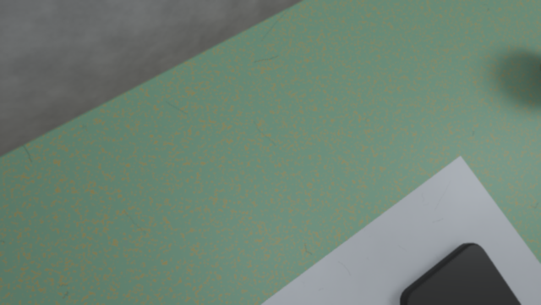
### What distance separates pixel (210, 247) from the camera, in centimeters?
20.5 cm from the camera.

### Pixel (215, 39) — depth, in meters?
That's 0.681 m.

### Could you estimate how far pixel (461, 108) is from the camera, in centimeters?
Roughly 26.7 cm.

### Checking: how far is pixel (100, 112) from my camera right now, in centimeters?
21.5 cm, roughly.

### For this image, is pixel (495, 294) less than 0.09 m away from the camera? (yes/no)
No

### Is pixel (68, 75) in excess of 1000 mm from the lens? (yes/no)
No

